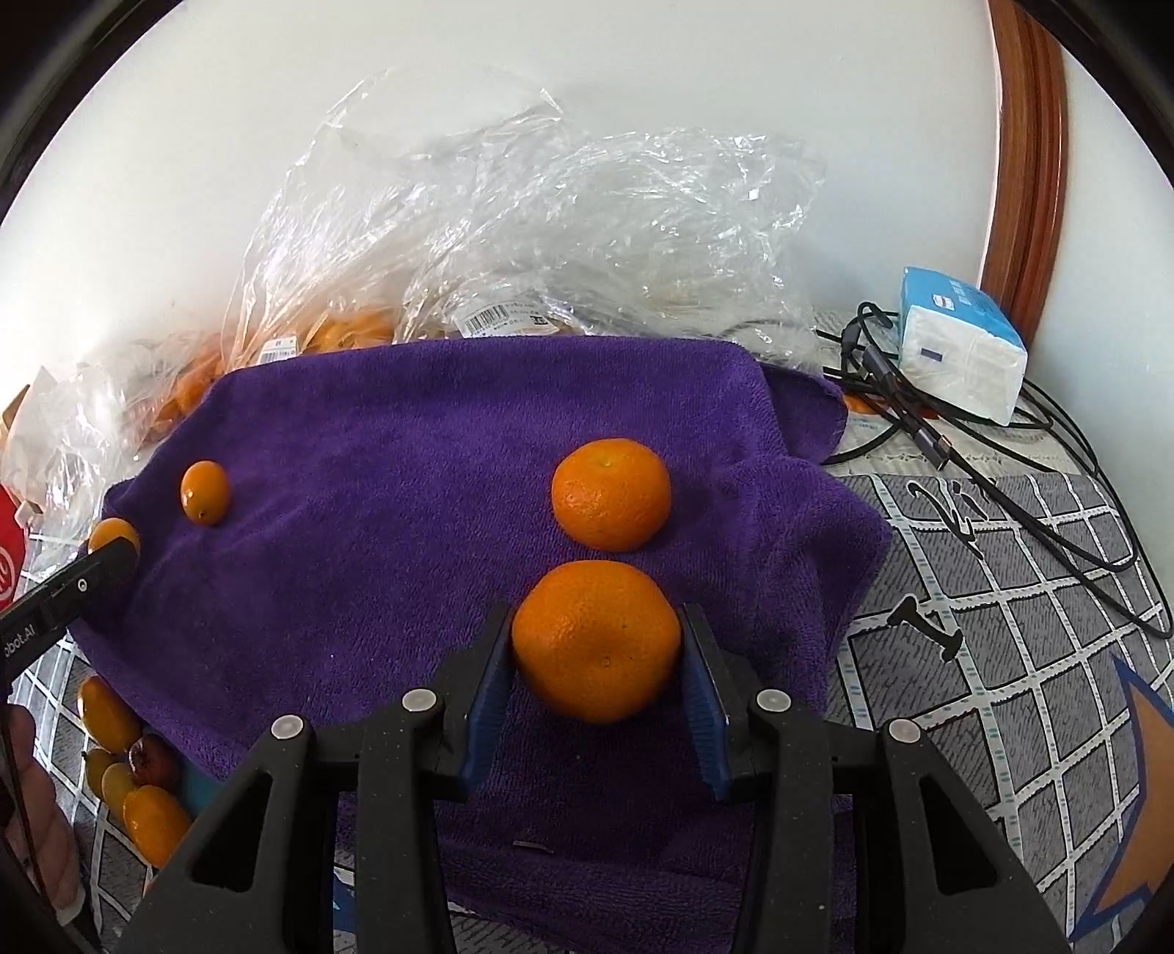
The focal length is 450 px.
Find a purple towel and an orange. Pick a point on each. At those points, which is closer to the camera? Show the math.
Purple towel: pixel (389, 475), depth ≈ 19.0 cm
Orange: pixel (596, 630), depth ≈ 9.5 cm
Compare the depths: 9.5 < 19.0
Closer: orange
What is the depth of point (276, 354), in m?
0.251
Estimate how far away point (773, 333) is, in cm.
24.0
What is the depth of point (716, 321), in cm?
25.2
